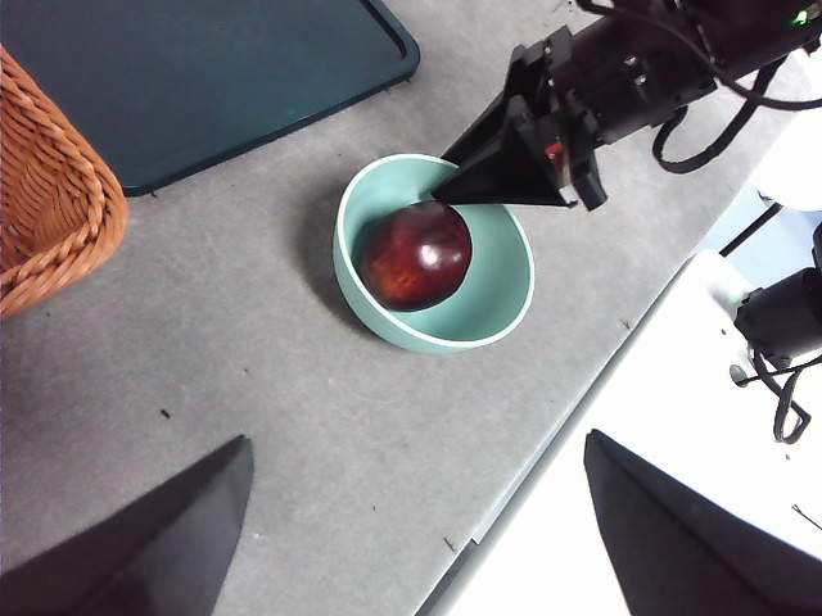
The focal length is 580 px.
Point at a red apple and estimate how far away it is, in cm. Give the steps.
Pixel: (415, 259)
Edges: (393, 212), (438, 301)
Apparent size = √((438 - 393)² + (301 - 212)²) = 100 px
Physical size ≈ 5.6 cm
Depth = focal length · physical size / apparent size = 580 · 5.6 / 100 = 32.5 cm
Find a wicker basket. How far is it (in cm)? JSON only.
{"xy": [64, 211], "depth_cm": 25.0}
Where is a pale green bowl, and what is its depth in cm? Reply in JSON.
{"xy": [492, 300], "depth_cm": 34.8}
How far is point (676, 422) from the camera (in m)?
0.42
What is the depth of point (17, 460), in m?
0.25
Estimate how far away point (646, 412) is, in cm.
41.1
